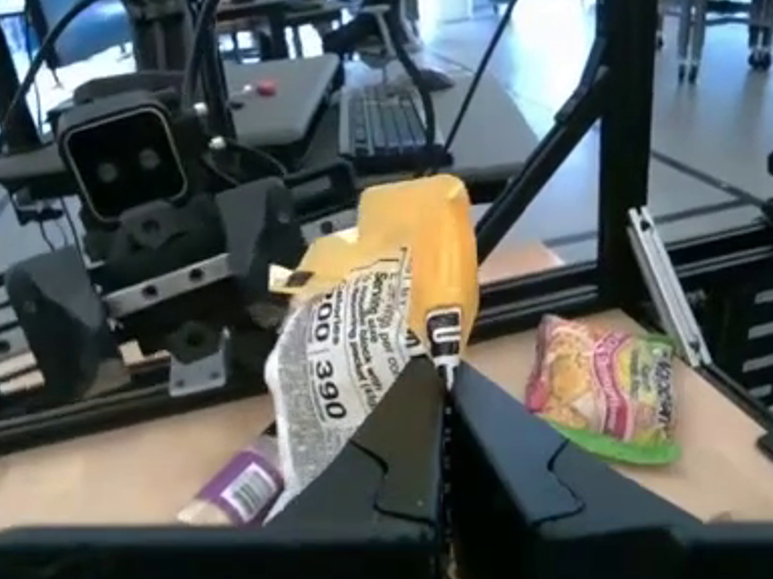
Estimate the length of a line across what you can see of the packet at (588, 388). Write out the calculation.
Real size ≈ 10.4 cm
Opposite edges: (530, 377), (672, 405)
Apparent size = √((672 - 530)² + (405 - 377)²) = 145 px
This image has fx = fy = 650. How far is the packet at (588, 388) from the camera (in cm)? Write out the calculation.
Distance = focal length · real size / apparent size = 650 · 10.4 / 145 = 46.6 cm
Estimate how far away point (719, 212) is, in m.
2.640
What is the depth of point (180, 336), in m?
0.292
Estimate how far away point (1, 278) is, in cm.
26.0
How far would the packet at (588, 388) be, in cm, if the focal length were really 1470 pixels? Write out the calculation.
Distance = focal length · real size / apparent size = 1470 · 10.4 / 145 = 105.4 cm
